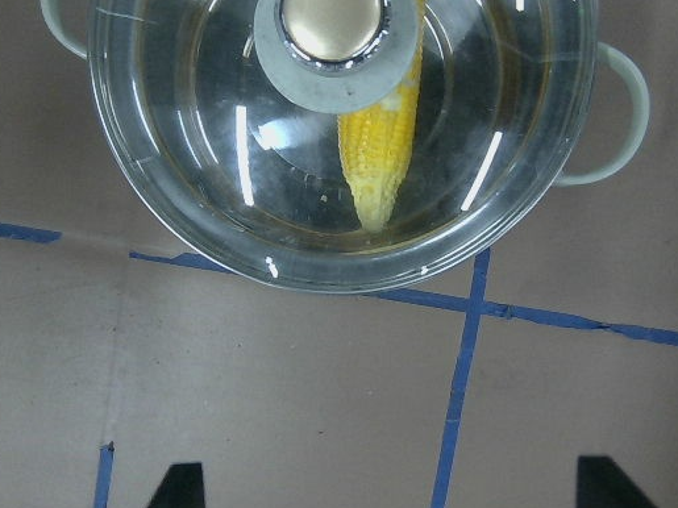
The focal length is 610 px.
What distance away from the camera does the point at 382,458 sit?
1.442 feet

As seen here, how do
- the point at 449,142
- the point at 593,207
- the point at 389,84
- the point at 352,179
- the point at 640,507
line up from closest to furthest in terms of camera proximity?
the point at 640,507
the point at 389,84
the point at 352,179
the point at 449,142
the point at 593,207

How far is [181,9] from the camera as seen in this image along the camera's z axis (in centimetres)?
33.6

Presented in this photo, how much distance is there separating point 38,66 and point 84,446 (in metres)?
0.275

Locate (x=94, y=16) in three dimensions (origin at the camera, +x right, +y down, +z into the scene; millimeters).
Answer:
(-117, -114, 292)

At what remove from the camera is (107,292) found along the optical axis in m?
0.440

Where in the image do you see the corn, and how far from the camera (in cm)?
(378, 159), 33.7 cm

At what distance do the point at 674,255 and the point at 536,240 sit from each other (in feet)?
0.311

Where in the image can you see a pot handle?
[622, 94]

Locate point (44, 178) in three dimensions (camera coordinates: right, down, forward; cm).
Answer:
(-21.0, -5.4, 43.5)

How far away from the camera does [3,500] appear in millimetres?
456

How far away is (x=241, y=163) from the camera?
38.4cm

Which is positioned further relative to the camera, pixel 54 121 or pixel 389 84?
pixel 54 121

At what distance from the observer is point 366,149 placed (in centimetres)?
33.7

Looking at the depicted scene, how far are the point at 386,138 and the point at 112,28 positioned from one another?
149mm

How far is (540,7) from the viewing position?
0.983ft

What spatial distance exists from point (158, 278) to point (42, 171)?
112 mm

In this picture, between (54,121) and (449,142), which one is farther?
(54,121)

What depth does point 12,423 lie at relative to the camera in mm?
451
